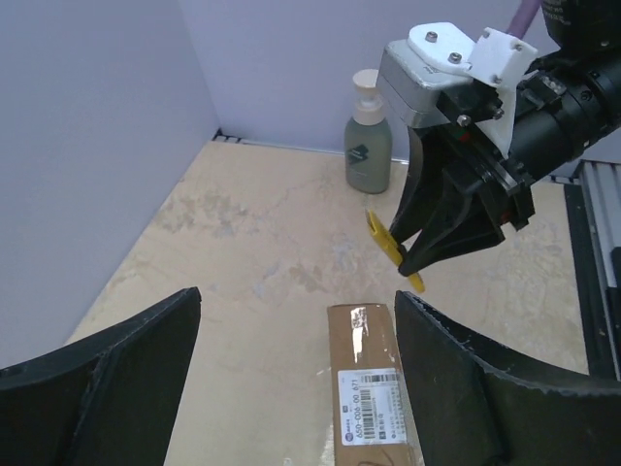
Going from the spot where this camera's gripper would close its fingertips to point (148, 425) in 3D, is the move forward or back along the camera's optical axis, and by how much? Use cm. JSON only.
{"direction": "back", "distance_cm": 4.7}

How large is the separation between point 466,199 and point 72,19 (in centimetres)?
54.5

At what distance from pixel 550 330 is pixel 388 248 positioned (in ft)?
1.177

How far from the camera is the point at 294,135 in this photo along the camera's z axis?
2.723ft

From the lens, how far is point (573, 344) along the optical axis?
487 mm

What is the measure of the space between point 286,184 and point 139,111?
0.278 metres

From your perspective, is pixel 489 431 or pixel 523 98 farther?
pixel 523 98

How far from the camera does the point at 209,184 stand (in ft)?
2.411

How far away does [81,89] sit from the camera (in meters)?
0.512

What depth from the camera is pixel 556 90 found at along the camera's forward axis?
8.23 inches

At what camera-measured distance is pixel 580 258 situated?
1.848 ft

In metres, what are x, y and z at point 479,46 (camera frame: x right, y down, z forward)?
(0.070, -0.082, 0.161)

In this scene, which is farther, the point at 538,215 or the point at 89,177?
the point at 538,215

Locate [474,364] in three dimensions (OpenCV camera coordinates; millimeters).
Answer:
(33, 27, 78)

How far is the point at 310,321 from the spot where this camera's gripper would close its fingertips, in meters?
0.403

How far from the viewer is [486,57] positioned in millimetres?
159

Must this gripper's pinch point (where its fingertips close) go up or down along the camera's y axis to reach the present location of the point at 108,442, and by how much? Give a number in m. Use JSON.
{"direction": "down", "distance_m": 0.020}

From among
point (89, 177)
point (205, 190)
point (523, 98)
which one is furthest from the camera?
point (205, 190)

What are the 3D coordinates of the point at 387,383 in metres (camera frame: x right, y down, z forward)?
(0.077, 0.160, 0.409)

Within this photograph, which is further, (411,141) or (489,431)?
(411,141)

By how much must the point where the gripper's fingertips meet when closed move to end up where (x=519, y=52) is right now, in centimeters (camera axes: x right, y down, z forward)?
(9.1, -9.9, 0.4)

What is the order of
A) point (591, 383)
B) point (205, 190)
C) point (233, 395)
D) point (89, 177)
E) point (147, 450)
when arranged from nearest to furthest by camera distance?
1. point (591, 383)
2. point (147, 450)
3. point (233, 395)
4. point (89, 177)
5. point (205, 190)

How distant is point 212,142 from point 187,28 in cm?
22.0

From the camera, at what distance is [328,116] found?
2.506ft

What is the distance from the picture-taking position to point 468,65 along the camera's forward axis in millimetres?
162

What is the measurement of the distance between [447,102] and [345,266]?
438 mm

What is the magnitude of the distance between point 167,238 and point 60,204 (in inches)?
7.05
